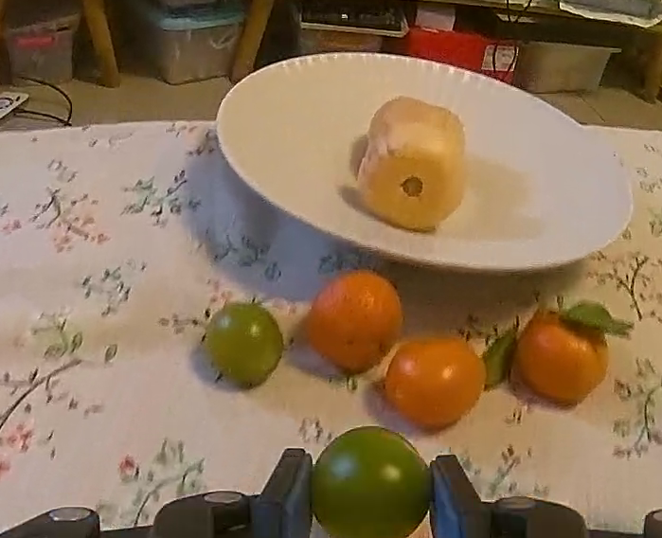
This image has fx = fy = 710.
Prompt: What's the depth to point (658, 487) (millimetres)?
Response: It's roughly 242 mm from the lens.

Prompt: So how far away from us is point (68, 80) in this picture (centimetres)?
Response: Estimated at 114.5 cm.

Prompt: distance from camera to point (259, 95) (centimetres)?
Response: Roughly 37.0 cm from the viewpoint.

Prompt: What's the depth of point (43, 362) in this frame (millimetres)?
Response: Approximately 253 mm.

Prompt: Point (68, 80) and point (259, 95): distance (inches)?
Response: 35.9 in

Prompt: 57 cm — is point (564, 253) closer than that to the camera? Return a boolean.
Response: True

